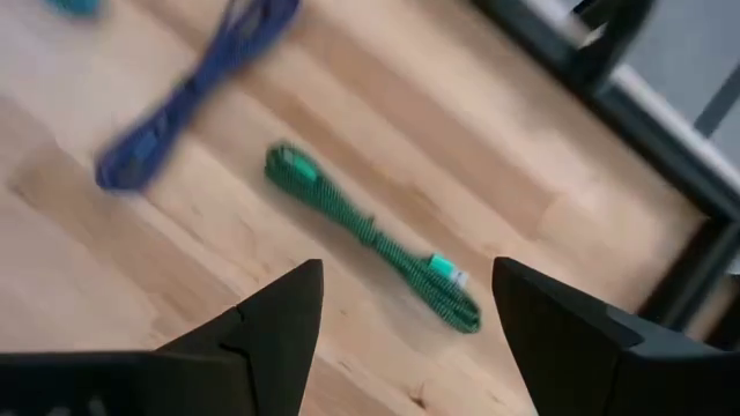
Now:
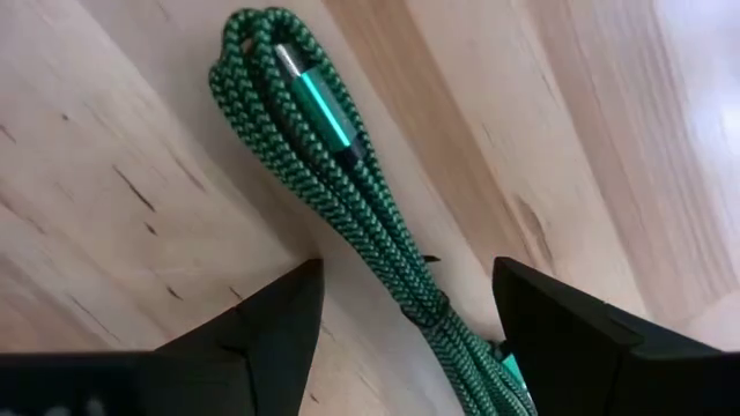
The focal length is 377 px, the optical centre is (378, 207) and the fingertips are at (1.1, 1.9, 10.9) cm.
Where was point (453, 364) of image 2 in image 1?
[400, 267]
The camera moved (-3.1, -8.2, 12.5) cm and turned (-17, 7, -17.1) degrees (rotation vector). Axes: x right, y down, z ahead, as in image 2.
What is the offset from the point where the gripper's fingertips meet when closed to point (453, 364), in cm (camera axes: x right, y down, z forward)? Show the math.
In image 1: (400, 267)
Lens distortion: small
Corrected for the turn = (400, 267) rotated by (17, -7, 17.1) degrees = (352, 153)
Parallax in y = 153 - 364 = -211 px
Pixels from centre = 153 - 207 = -54 px
Depth = (focal length * move down - pixels from centre * move ahead) / parallax = (377 * (-8.2) - (-54) * 12.5) / (-211) = (-3091.4 - (-675)) / (-211) = -2416.4 / (-211) = 11.5 cm
Right of the camera = (x - centre x) * depth / focal length = (453 - 378) * 11.5 / 377 = 2.3 cm
Down from the camera = (y - centre y) * depth / focal length = (364 - 207) * 11.5 / 377 = 4.8 cm
Offset = (right, down, depth) - fingertips = (2.3, 4.8, 11.5) - (1.1, 1.9, 10.9) = (1.2, 2.9, 0.6) cm
Would the fingertips close on that exact spot? no
